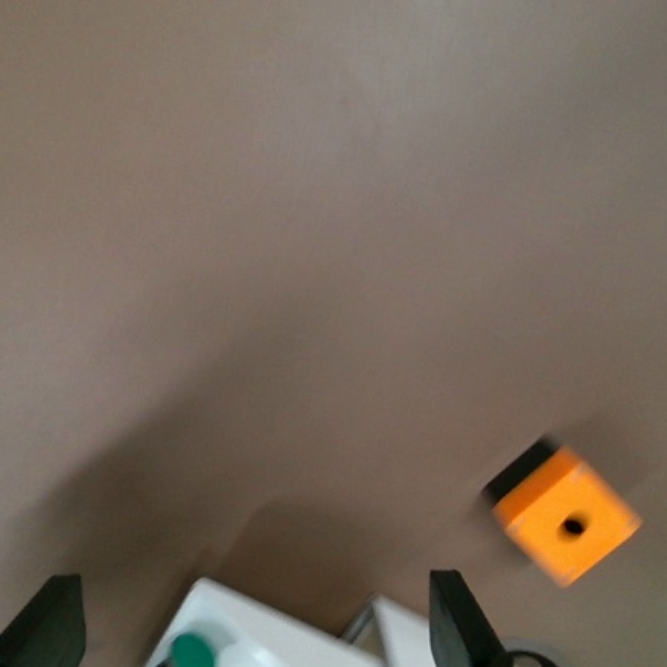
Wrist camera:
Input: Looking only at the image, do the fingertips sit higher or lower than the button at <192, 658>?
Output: Higher.
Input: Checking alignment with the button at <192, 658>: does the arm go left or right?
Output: Left.
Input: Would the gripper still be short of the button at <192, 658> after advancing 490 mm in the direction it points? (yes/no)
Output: No.
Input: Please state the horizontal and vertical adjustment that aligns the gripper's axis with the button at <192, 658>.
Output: 69 mm left, 206 mm down.
